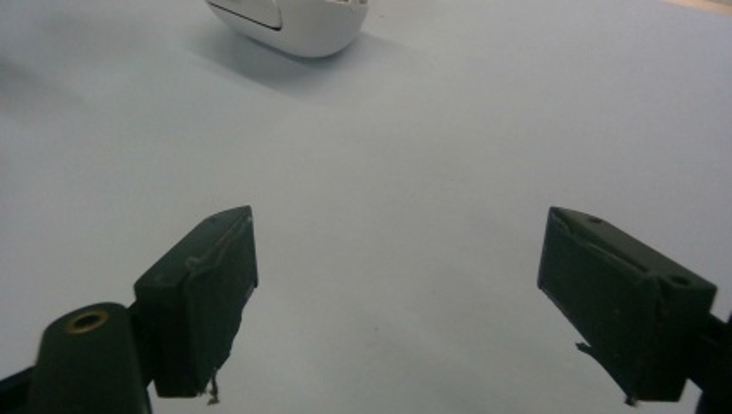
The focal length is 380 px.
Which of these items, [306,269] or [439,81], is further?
[439,81]

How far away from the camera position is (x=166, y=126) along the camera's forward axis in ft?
0.841

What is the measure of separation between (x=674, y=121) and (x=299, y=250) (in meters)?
0.240

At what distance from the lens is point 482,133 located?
0.234 metres

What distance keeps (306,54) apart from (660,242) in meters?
0.234

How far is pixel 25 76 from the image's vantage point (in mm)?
297

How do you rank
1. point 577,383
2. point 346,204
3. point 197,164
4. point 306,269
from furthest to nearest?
point 197,164 > point 346,204 > point 306,269 > point 577,383

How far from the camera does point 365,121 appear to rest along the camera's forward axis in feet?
0.806

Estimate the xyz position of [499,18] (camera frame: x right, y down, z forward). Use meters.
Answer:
(0.109, -0.154, 0.304)

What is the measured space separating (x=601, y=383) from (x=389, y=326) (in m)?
0.091

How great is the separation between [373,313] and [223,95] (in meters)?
0.192

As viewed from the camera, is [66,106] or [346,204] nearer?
[346,204]

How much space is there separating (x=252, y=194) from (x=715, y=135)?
277mm

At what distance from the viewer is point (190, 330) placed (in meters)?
0.066

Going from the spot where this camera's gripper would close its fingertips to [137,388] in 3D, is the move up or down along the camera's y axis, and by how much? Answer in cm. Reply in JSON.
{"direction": "down", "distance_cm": 1.8}

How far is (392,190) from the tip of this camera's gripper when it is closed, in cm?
10.3

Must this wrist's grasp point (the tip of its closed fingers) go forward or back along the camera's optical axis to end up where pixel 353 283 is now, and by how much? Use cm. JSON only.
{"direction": "forward", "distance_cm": 7.3}

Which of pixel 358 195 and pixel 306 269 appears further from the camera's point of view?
pixel 358 195

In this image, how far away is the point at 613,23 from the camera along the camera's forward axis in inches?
11.44

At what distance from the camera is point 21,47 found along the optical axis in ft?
1.049

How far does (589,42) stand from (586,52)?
14mm

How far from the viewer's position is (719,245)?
18.4cm

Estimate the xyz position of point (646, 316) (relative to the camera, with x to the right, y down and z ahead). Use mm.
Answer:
(50, 19, 66)

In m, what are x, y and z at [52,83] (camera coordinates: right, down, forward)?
(-0.244, -0.096, 0.290)

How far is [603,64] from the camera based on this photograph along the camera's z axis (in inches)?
10.40

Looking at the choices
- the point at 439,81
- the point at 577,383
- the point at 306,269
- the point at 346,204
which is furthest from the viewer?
the point at 439,81

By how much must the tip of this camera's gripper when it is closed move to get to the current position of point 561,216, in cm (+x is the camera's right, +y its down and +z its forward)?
(3.8, -0.4, -2.3)
